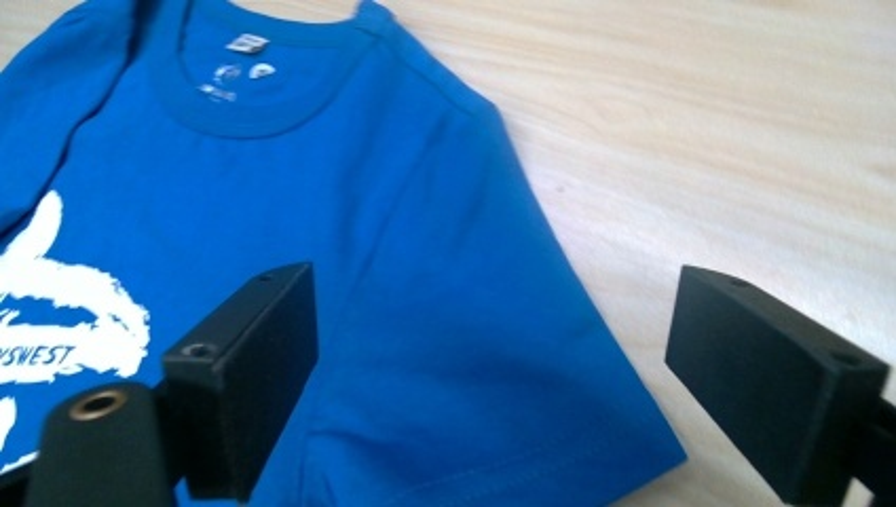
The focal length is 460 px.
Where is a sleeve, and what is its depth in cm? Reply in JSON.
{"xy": [489, 410], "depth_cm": 12.4}
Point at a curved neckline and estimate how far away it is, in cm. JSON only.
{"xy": [218, 119], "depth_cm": 19.7}
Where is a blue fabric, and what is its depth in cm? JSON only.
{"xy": [195, 174], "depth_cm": 18.8}
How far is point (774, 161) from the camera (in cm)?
14.0
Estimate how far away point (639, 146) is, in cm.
15.2
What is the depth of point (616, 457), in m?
0.114
